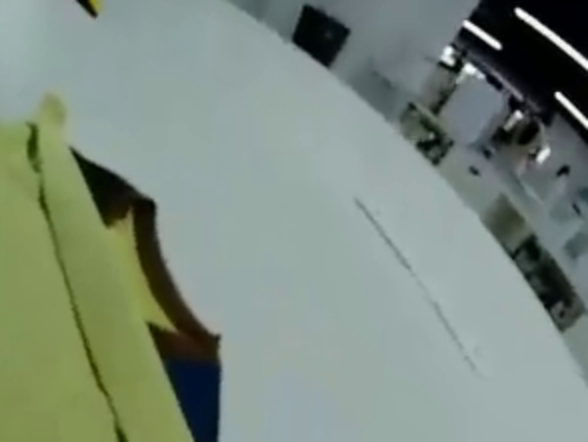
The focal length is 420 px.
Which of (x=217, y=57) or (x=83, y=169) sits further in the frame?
(x=217, y=57)

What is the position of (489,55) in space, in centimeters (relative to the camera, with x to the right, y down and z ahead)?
(296.2, -251.0, 545.3)

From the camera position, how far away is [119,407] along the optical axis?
0.184 m

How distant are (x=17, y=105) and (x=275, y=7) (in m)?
3.319

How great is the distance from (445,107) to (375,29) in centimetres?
76.7

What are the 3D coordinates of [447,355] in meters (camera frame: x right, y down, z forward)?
(0.175, 0.136, 0.433)

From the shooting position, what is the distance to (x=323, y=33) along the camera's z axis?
8.613 ft

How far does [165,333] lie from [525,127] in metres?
4.643

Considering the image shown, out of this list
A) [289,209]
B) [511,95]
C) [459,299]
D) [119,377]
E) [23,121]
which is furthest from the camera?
[511,95]

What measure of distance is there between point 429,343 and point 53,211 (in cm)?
37.7

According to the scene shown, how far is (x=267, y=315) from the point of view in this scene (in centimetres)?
30.6

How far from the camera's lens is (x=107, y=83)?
18.31 inches

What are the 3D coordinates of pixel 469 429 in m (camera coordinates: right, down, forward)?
(0.186, 0.188, 0.360)

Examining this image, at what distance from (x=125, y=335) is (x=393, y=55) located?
2.957 metres

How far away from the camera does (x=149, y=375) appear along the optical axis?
209 millimetres

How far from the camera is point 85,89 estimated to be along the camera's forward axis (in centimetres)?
42.7

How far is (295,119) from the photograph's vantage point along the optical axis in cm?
72.8

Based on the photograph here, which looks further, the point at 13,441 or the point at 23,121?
the point at 23,121

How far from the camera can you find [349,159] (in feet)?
2.354

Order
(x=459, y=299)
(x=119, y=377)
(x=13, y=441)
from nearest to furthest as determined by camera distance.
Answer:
(x=13, y=441) < (x=119, y=377) < (x=459, y=299)

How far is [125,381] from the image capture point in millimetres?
198

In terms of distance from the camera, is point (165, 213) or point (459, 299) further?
point (459, 299)

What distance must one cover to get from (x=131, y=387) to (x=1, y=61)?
426mm
